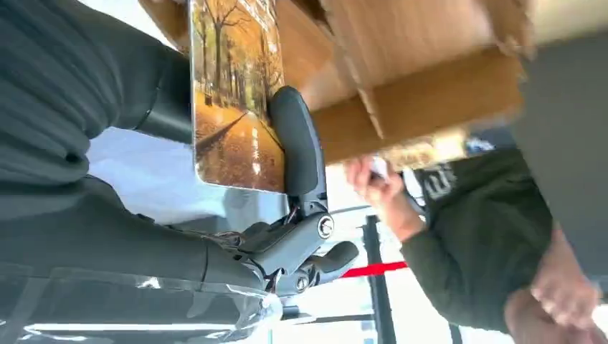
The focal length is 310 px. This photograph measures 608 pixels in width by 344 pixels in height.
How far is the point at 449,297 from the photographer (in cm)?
76.7

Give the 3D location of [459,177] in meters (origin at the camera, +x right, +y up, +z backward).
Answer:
(0.434, -0.009, -0.867)

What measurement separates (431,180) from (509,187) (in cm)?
19.7

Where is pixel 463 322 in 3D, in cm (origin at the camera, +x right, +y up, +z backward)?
(39.3, -36.8, -75.9)

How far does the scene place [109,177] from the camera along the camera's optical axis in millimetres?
2045

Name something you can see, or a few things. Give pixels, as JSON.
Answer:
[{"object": "card", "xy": [232, 97]}]

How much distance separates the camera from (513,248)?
738 millimetres

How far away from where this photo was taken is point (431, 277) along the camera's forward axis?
0.784 meters

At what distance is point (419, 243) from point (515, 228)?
22.9 centimetres

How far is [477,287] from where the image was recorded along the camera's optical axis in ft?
2.463

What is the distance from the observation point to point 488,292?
0.736 m

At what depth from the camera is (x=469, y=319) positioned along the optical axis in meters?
0.749

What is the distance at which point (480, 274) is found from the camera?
2.480 feet
